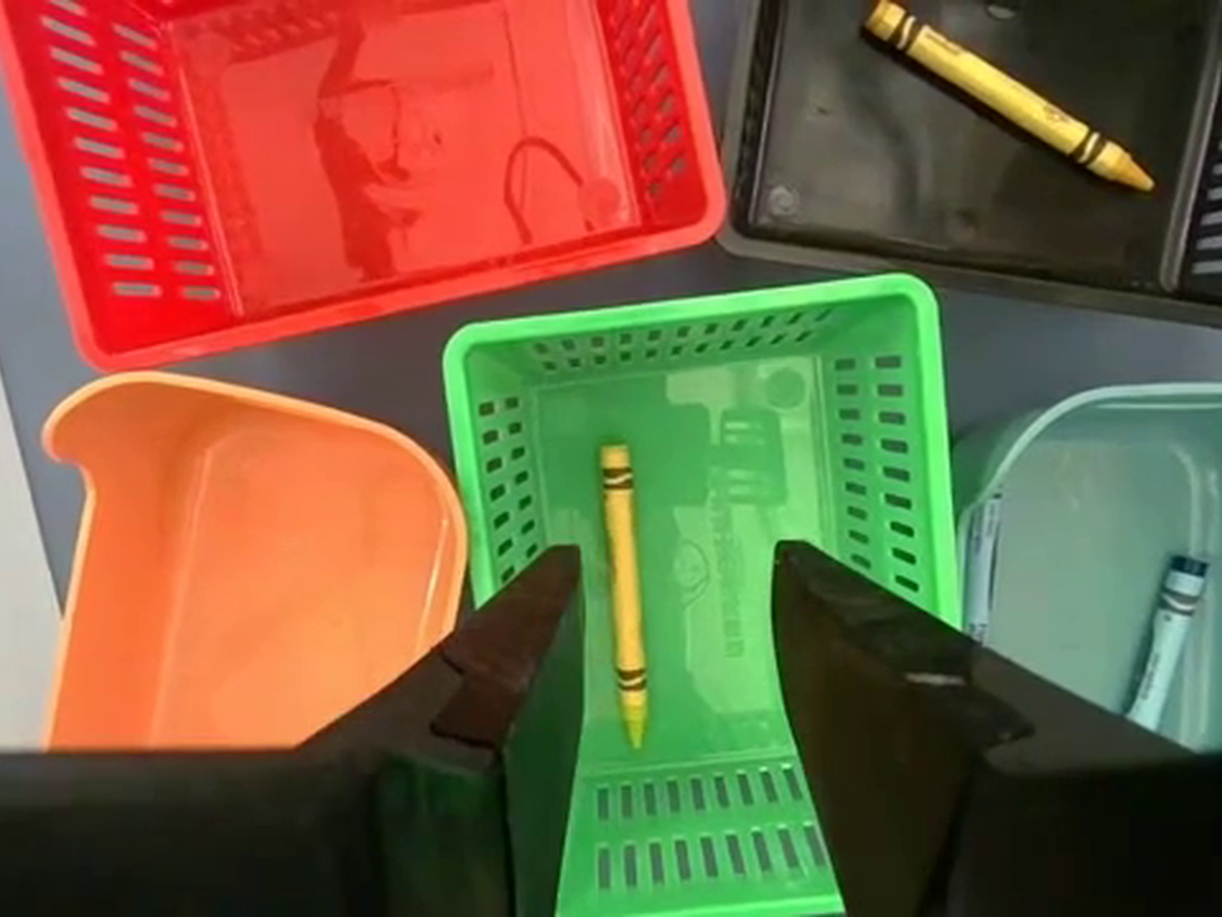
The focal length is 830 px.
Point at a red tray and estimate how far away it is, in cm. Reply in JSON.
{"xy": [350, 154], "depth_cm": 23.6}
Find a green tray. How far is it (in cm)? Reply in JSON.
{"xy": [691, 546], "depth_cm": 24.8}
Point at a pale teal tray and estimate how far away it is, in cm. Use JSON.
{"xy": [1220, 592], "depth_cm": 24.2}
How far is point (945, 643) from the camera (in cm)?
7.6
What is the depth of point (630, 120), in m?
0.231
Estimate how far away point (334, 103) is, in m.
0.235
